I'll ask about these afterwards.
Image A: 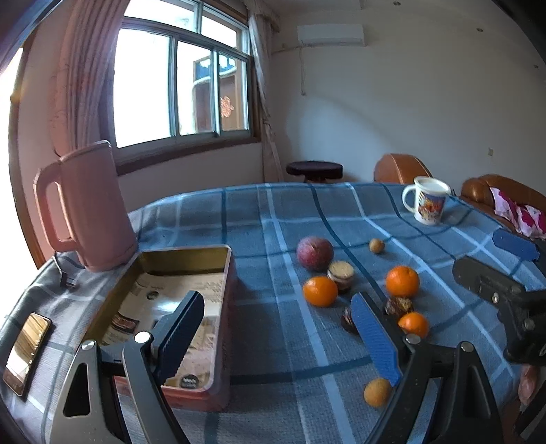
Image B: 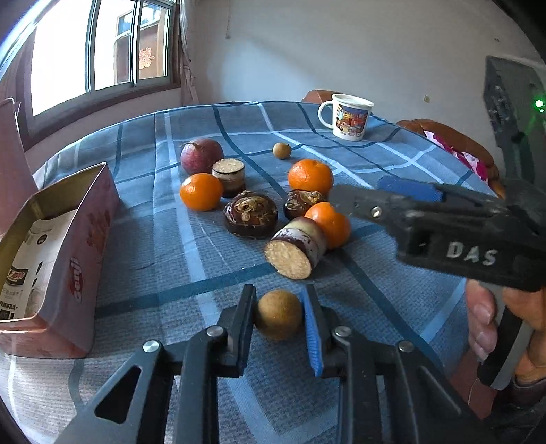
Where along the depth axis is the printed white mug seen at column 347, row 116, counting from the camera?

40.4 cm.

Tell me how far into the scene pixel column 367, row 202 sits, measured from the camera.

10.1 cm.

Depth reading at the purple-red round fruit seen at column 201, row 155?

21.9 cm.

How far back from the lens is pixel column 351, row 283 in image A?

24.8 cm.

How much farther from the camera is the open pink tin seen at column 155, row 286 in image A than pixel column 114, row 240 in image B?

10.9 cm.

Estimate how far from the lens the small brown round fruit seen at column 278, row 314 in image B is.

9.4 cm.

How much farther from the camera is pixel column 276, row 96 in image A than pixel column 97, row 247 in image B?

227.8 cm.

